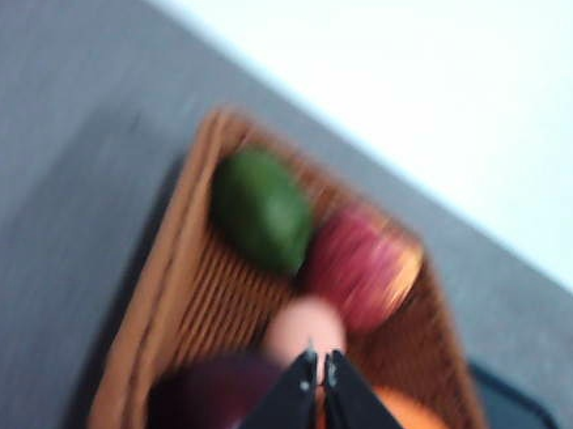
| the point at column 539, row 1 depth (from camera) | 66.7 cm |
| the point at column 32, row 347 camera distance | 25.9 cm |
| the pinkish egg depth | 30.2 cm |
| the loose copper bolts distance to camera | not in view |
